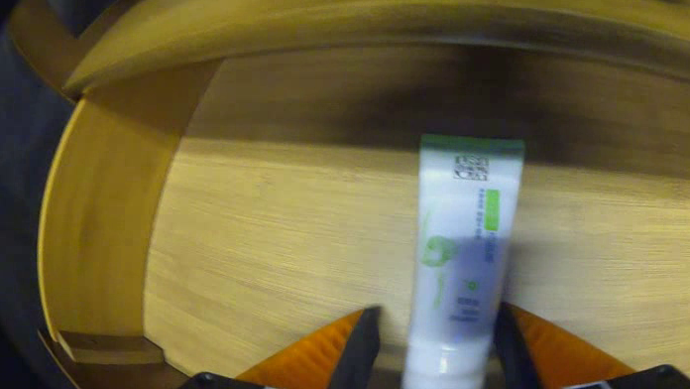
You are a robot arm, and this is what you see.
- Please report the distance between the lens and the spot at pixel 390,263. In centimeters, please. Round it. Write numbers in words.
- Sixteen centimetres
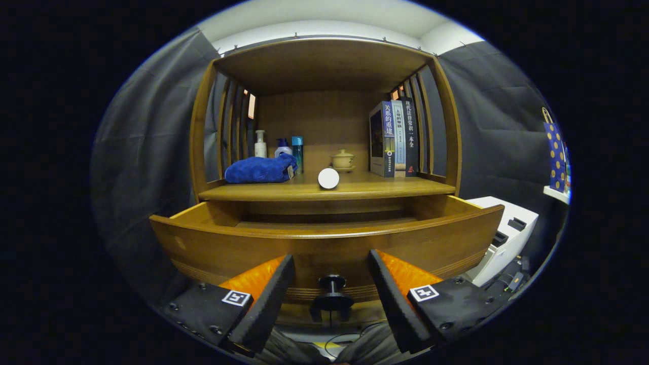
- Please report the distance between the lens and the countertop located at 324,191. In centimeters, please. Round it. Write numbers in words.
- Thirty centimetres
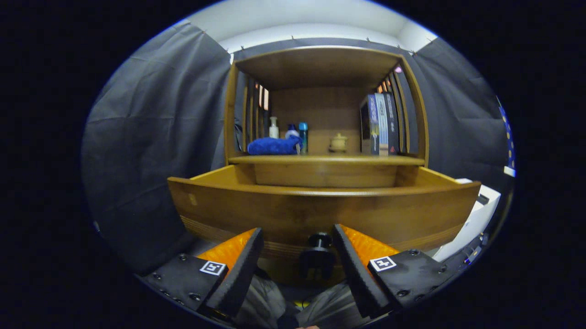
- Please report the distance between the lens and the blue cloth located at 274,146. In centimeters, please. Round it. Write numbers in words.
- Forty-eight centimetres
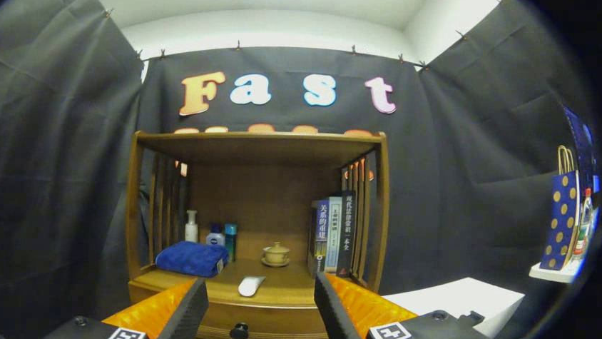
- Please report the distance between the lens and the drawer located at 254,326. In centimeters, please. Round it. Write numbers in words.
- Thirty-eight centimetres
